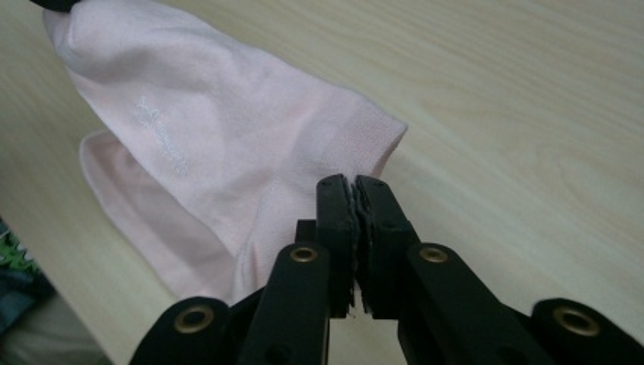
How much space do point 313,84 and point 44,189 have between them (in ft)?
0.736

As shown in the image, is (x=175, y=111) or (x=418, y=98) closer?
(x=175, y=111)

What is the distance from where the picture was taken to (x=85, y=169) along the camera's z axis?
0.214m

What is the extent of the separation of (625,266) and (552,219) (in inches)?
1.62

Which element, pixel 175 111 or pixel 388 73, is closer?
pixel 175 111

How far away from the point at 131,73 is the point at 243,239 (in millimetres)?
79

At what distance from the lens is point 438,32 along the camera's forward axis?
246 millimetres

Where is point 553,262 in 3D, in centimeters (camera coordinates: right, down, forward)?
(12.9, 4.5, 18.2)

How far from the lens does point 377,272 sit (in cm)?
7.5

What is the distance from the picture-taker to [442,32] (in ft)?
0.805

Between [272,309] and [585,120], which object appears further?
[585,120]

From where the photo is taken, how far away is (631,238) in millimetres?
183

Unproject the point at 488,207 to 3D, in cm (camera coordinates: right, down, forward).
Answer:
(10.0, 1.5, 19.6)

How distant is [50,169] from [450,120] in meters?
0.280

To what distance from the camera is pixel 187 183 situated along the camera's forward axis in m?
0.120

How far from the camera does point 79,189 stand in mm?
225

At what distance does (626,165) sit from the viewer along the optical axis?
0.650 ft

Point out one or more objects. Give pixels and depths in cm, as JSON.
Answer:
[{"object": "sock", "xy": [228, 114], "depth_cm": 11.5}]
